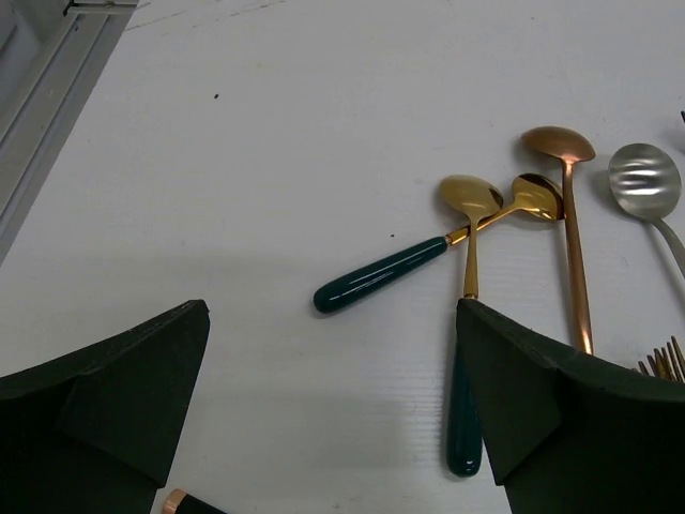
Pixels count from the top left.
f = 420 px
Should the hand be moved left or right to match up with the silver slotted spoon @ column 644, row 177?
Easy: right.
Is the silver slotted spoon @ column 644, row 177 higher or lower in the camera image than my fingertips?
In the camera image, the silver slotted spoon @ column 644, row 177 appears higher than the fingertips.
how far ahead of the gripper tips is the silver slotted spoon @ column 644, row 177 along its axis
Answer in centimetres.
Around 12.3 centimetres forward.
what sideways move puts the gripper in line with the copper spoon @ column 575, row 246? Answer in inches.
For the copper spoon @ column 575, row 246: 5.6 inches to the right.
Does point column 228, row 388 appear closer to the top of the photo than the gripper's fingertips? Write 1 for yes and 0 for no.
0.
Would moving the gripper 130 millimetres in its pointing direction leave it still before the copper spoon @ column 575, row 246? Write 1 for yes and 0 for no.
0
